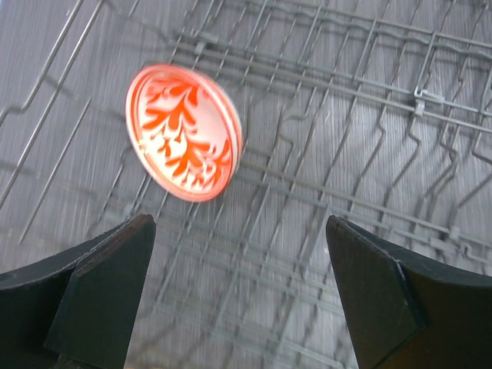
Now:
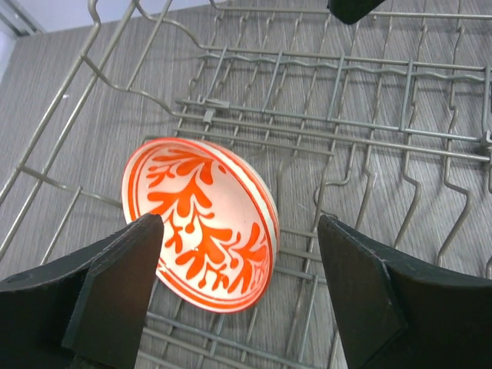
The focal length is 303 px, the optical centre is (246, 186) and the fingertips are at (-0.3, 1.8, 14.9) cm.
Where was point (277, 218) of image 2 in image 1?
[242, 139]
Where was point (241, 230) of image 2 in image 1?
[216, 144]
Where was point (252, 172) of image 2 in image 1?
[228, 101]
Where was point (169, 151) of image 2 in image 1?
[164, 75]
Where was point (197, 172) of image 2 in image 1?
[186, 95]
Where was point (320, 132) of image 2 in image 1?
[290, 73]
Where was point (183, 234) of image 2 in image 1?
[172, 144]
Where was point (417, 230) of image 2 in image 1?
[350, 158]
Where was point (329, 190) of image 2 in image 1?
[290, 121]
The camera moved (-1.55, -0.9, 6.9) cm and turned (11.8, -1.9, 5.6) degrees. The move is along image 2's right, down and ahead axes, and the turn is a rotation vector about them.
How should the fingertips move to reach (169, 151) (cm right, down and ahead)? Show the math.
In image 1: (164, 75)
Lens distortion: small
With the camera's turn undone = (164, 75) rotated by (-11.8, 1.9, -5.6) degrees = (172, 150)
Shift in x = 172 − 169 = 3 px, too small to triangulate
Depth ≈ 17.9 cm
Right of the camera = (x − centre x) × depth ÷ focal length = (169 − 246) × 17.9 ÷ 303 = -4.5 cm
Down from the camera = (y − centre y) × depth ÷ focal length = (151 − 186) × 17.9 ÷ 303 = -2.1 cm
From the fingertips = (right, down, depth) − fingertips = (-4.5, -2.1, 17.9) − (-0.3, 1.8, 14.9) = (-4.2, -3.9, 3.0) cm
Between the fingers? no
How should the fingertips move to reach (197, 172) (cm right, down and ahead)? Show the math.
In image 1: (186, 95)
Lens distortion: small
With the camera's turn undone = (186, 95) rotated by (-11.8, 1.9, -5.6) degrees = (193, 166)
Shift in y = 166 − 172 = -6 px, too small to triangulate
Depth ≈ 21.1 cm
Right of the camera = (x − centre x) × depth ÷ focal length = (197 − 246) × 21.1 ÷ 303 = -3.4 cm
Down from the camera = (y − centre y) × depth ÷ focal length = (172 − 186) × 21.1 ÷ 303 = -1.0 cm
From the fingertips = (right, down, depth) − fingertips = (-3.4, -1.0, 21.1) − (-0.3, 1.8, 14.9) = (-3.1, -2.8, 6.2) cm
Between the fingers? no
